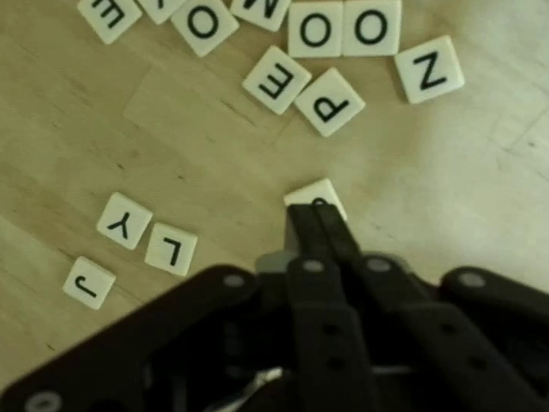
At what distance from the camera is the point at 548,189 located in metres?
0.215

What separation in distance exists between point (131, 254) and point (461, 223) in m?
0.132

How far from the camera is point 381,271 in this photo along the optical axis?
0.425ft

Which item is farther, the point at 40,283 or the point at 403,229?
the point at 40,283

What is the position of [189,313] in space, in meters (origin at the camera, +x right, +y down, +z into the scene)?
(-0.016, 0.021, 0.108)

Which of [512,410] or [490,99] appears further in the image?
[490,99]

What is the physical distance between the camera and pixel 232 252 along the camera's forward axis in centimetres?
23.3

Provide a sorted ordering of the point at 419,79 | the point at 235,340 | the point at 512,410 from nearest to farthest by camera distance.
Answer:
the point at 512,410 → the point at 235,340 → the point at 419,79

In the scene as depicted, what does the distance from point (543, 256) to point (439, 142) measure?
0.059 meters

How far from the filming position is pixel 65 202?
0.231 metres

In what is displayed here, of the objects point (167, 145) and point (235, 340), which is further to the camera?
point (167, 145)

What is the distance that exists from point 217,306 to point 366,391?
0.037 meters

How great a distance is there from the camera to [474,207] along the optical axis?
0.219 metres

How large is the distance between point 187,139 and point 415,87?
8.6 centimetres

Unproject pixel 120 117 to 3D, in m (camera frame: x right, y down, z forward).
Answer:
(-0.061, -0.035, 0.217)

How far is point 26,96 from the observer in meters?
0.217

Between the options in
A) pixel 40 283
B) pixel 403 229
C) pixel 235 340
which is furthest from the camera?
pixel 40 283

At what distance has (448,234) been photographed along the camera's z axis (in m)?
0.224

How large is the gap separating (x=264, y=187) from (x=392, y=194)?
48 mm

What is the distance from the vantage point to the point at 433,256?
0.745 ft

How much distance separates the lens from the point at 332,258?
0.454ft

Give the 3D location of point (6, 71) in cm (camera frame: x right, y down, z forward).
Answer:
(-10.7, -5.4, 21.4)

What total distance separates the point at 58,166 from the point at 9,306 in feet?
0.245
